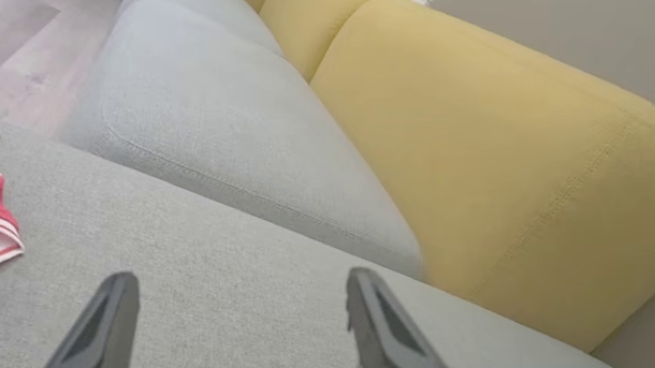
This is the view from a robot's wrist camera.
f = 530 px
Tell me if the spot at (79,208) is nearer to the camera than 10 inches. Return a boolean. false
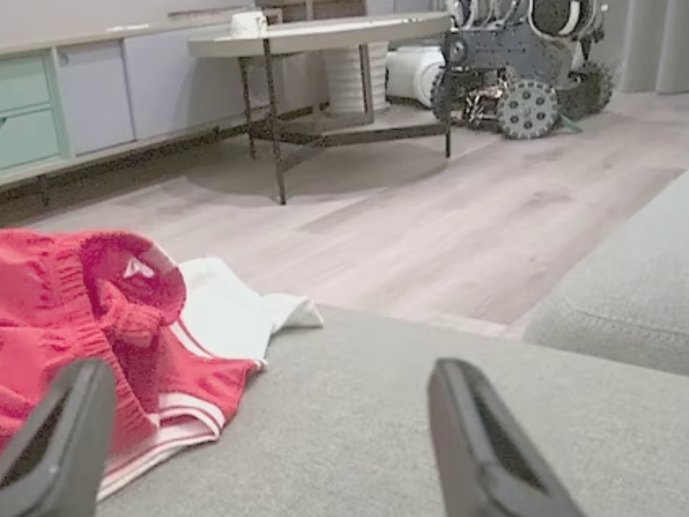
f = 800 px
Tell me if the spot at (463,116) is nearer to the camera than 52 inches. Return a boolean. false
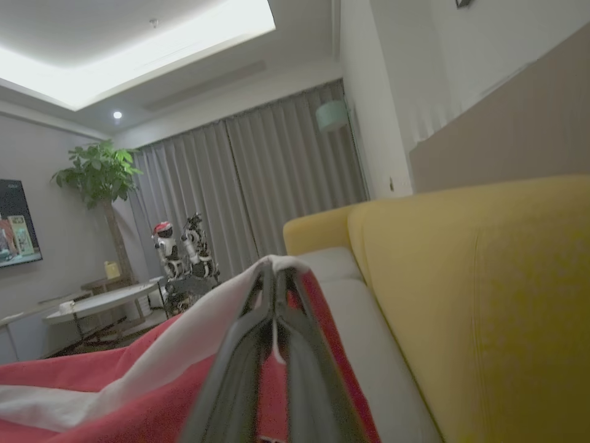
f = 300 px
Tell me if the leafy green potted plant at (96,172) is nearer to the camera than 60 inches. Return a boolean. false
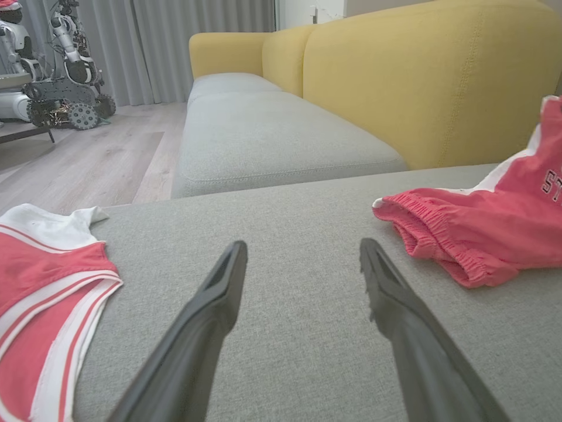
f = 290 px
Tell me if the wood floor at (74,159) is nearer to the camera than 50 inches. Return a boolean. false
